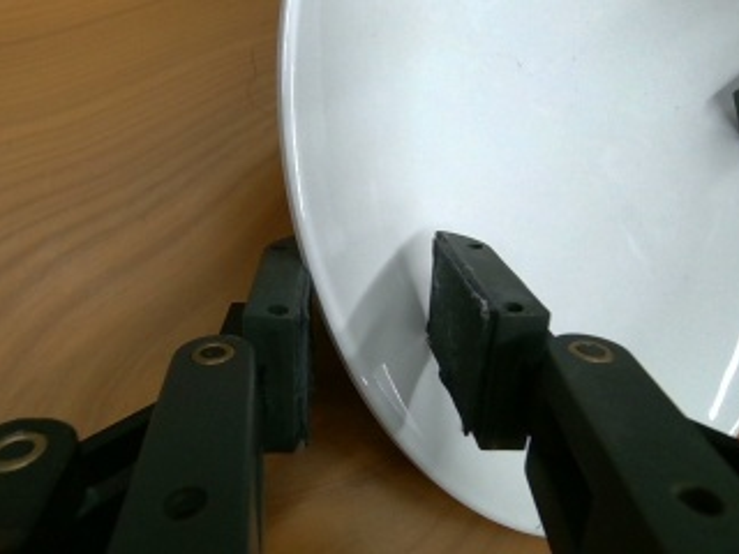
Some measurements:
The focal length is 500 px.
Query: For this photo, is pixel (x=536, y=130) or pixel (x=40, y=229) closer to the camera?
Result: Pixel (x=40, y=229)
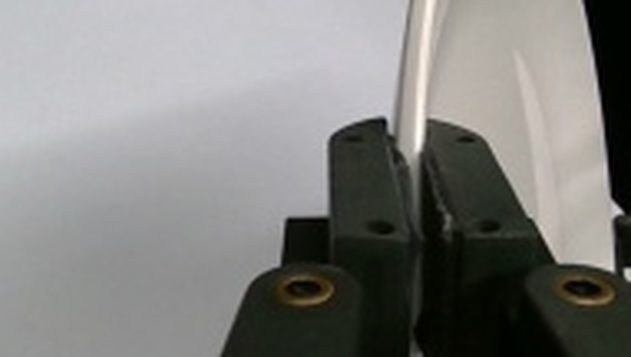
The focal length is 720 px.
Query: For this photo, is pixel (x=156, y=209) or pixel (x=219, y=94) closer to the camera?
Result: Pixel (x=156, y=209)
